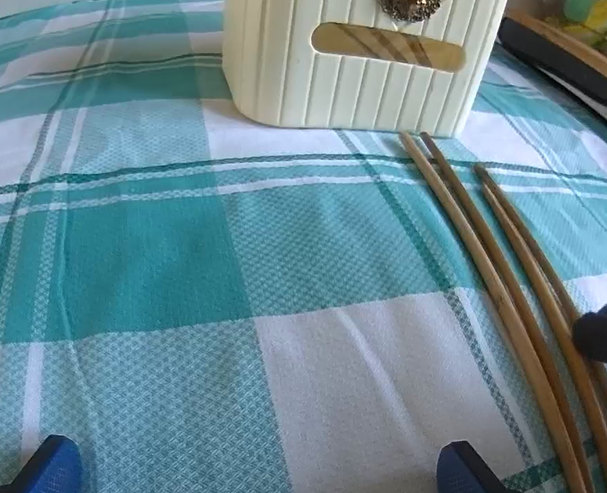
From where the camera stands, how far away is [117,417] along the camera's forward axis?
107 millimetres

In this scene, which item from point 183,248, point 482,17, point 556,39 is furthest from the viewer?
point 556,39

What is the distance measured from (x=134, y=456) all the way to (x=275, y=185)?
134 mm

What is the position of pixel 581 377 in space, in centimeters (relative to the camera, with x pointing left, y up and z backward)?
(-11.7, -4.7, -14.4)

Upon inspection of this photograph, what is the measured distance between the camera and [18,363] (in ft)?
0.37

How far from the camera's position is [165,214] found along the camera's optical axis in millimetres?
174

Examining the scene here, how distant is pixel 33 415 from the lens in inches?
3.97

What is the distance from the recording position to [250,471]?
0.10m

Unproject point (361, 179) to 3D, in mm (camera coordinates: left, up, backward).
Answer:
(-29, 34, -213)

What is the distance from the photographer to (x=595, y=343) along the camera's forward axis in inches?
5.61

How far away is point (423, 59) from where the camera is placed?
0.23 metres

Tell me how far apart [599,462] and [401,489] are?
8.8cm

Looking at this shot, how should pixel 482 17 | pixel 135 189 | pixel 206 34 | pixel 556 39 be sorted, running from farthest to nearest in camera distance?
1. pixel 556 39
2. pixel 206 34
3. pixel 482 17
4. pixel 135 189

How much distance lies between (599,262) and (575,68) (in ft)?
1.38

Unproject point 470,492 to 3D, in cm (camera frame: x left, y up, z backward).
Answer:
(-4.2, -5.6, -8.4)

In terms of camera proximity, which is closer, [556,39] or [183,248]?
[183,248]

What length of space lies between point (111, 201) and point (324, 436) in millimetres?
134

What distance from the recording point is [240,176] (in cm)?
20.1

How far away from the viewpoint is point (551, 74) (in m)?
0.52

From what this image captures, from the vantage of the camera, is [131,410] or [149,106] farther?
[149,106]

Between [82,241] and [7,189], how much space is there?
67 mm

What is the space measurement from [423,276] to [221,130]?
137mm

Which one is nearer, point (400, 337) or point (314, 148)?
point (400, 337)
